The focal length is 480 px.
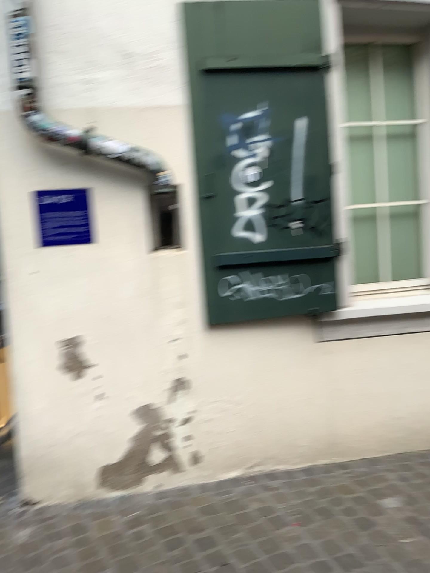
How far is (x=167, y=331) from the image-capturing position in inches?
99.6

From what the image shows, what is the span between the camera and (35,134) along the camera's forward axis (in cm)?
236

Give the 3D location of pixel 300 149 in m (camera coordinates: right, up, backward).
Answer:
(0.46, 0.69, -2.54)

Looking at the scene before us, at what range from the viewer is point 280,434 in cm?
269

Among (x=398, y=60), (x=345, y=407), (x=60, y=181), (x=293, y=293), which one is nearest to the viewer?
(x=60, y=181)

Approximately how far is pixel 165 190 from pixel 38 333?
38.5 inches

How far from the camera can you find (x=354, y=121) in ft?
9.86

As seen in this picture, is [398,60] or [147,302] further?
[398,60]

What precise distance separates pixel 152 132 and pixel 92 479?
1827 mm

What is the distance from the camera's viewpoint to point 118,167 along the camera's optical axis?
96.3 inches

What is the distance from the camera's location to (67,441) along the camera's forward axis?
2.46m

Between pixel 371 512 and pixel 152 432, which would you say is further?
pixel 152 432

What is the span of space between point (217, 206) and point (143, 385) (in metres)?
1.02

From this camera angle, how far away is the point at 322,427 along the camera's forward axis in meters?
2.73

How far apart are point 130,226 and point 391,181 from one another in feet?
5.68

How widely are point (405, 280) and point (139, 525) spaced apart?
2.19 metres

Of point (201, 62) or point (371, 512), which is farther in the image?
point (201, 62)

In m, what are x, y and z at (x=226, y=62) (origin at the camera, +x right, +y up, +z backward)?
(0.06, 1.12, -2.46)

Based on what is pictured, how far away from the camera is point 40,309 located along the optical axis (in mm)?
2428

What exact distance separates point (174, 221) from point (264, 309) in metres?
0.66

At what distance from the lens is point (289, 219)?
2549 mm

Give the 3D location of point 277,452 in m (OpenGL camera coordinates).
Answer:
(0.36, -0.97, -2.69)

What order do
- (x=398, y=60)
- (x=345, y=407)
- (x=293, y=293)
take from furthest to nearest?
(x=398, y=60)
(x=345, y=407)
(x=293, y=293)
